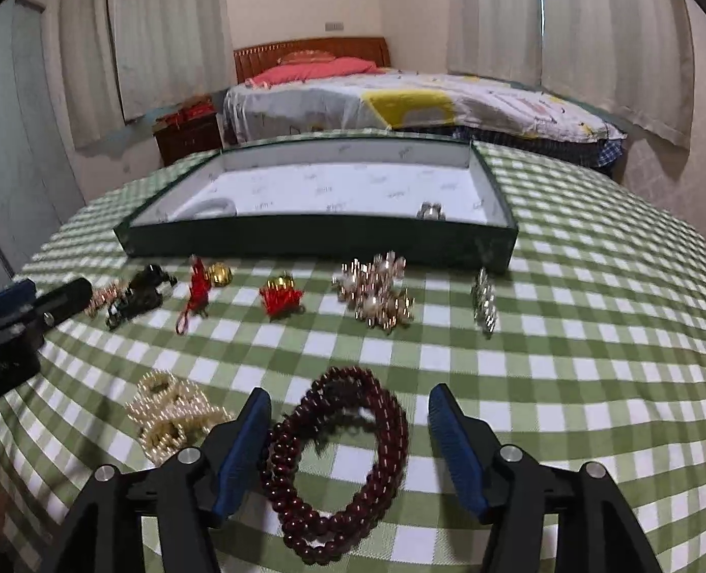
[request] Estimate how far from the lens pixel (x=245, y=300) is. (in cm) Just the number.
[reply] 18.6
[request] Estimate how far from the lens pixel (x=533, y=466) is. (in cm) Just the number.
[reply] 6.1
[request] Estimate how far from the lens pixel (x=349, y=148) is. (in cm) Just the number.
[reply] 35.4
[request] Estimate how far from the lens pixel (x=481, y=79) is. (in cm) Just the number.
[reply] 156.6
